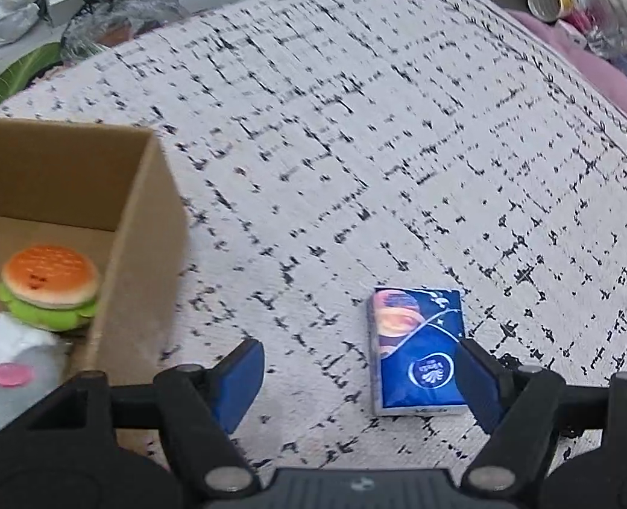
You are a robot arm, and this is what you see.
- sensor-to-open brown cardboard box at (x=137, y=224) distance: 172 millimetres
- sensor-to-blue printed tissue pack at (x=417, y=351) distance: 224 millimetres
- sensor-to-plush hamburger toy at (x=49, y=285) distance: 197 millimetres
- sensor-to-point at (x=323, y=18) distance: 381 millimetres
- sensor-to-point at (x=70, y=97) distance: 299 millimetres
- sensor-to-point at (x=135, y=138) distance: 190 millimetres
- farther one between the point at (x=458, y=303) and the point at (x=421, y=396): the point at (x=458, y=303)
